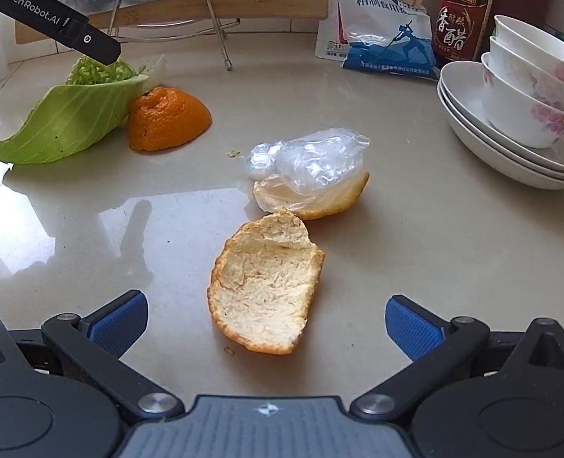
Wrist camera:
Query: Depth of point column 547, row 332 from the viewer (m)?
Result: Approximately 0.07 m.
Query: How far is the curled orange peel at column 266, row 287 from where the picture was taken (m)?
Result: Approximately 0.19 m.
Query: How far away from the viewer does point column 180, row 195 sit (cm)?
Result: Approximately 24 cm.
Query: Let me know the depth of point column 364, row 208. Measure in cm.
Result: Approximately 24 cm.
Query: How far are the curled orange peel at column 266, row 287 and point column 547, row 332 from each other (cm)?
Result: Approximately 14 cm.
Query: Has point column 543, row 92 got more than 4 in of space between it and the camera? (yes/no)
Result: Yes.
